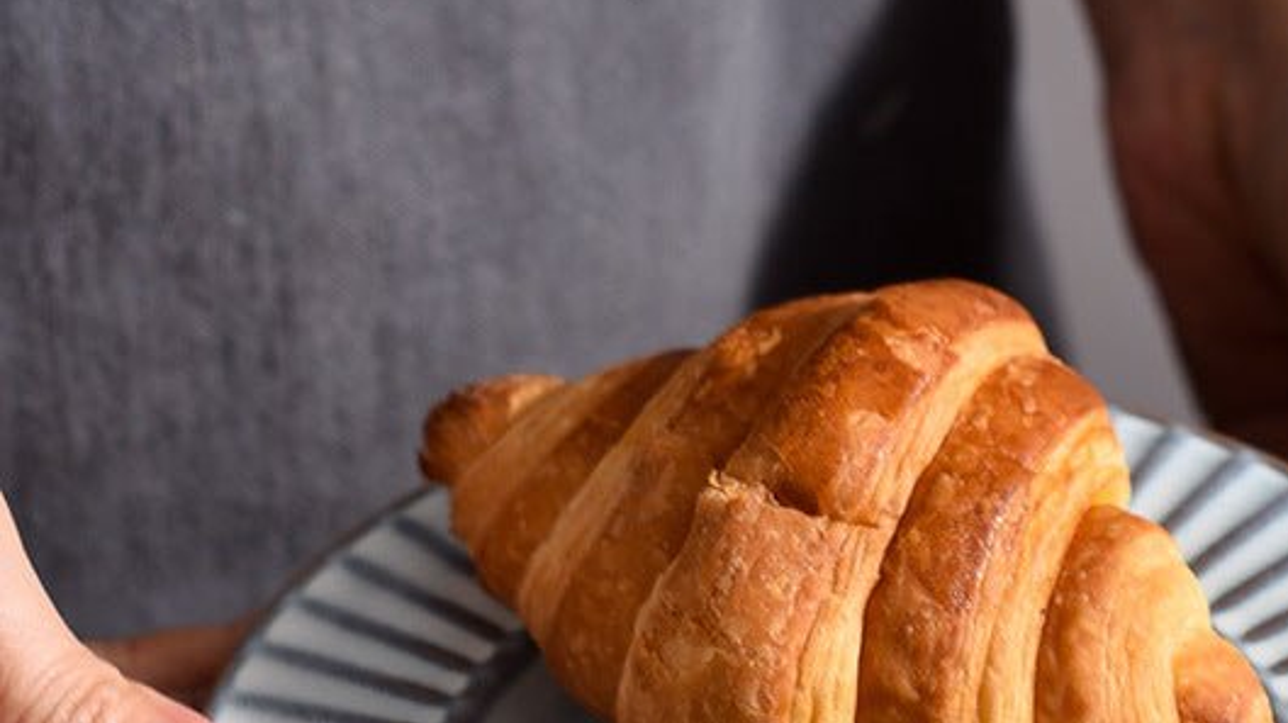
(1) I'd like to know the distance between the croissant at pixel (853, 565) and the surface at (690, 660). [metres]
Solution: 0.029 m
(2) I'd like the distance from the camera to the surface at (412, 359). [metres]
Solution: 0.713 m
(3) the depth at the croissant, in metres?
Solution: 0.506 m
(4) Calculate the distance from the surface at (1155, 690) to the surface at (831, 422). [metres]
Solution: 0.065 m
(5) i need the depth for the surface at (831, 422)
[metres]
Solution: 0.505 m
(6) what is distance of the surface at (1155, 690) to the camera
[metres]
Solution: 0.506 m
(7) Find the depth of the surface at (690, 660). [metres]
Solution: 0.508 m
